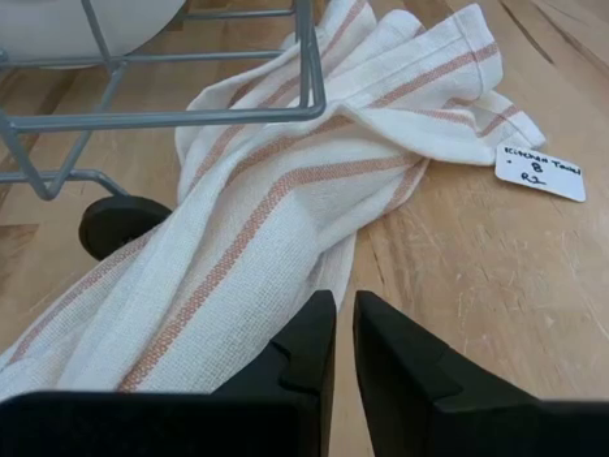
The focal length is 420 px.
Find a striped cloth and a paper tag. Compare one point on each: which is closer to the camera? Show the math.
Striped cloth: pixel (262, 195), depth ≈ 17.3 cm
Paper tag: pixel (543, 172), depth ≈ 24.4 cm
Comparison: 17.3 < 24.4
Answer: striped cloth
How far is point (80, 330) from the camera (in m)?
0.156
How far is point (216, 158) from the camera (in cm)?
20.1
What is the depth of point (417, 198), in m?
0.234
